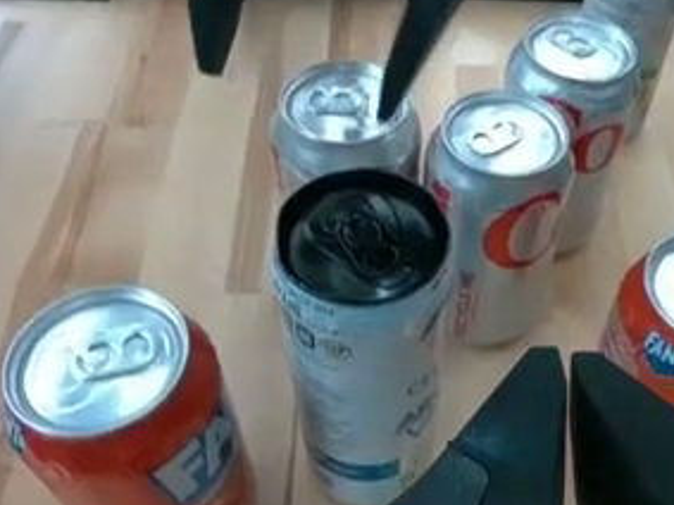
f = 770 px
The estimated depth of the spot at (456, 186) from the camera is 31.2 cm.
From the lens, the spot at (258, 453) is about 36.5 cm away.
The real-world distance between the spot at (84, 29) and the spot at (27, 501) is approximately 33.7 cm.
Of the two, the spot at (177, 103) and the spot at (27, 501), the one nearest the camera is the spot at (27, 501).
